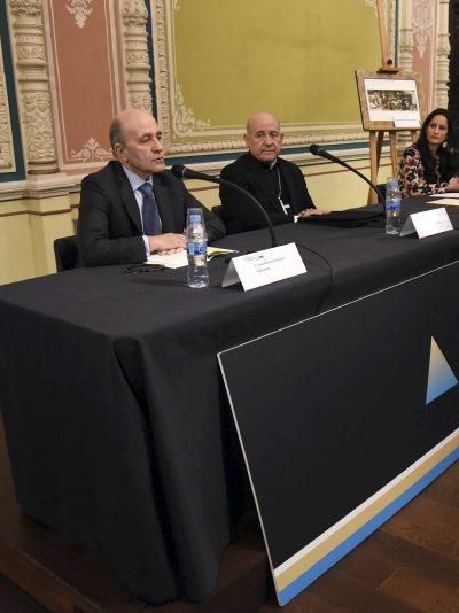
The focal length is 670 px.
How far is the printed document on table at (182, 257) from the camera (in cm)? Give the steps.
Edges: (146, 264), (236, 250)
True size across the line of sight ≈ 27.4 cm
Size in pixels = sqrt((236 - 146)^2 + (264 - 250)^2) = 91 px
Distance = focal length * true size / size in pixels = 670 * 27.4 / 91 = 201.7 cm
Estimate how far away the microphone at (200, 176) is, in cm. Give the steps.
Edges: (171, 166), (277, 243)
True size across the line of sight ≈ 37.3 cm
Size in pixels = sqrt((277 - 171)^2 + (243 - 166)^2) = 131 px
Distance = focal length * true size / size in pixels = 670 * 37.3 / 131 = 190.8 cm
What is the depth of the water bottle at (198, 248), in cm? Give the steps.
Edges: (195, 208), (198, 288)
True size across the line of sight ≈ 20.1 cm
Size in pixels = sqrt((198 - 195)^2 + (288 - 208)^2) = 80 px
Distance = focal length * true size / size in pixels = 670 * 20.1 / 80 = 168.3 cm
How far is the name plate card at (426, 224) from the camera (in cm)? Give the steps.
Edges: (400, 233), (451, 221)
True size across the line of sight ≈ 18.1 cm
Size in pixels = sqrt((451 - 400)^2 + (233 - 221)^2) = 52 px
Distance = focal length * true size / size in pixels = 670 * 18.1 / 52 = 233.2 cm
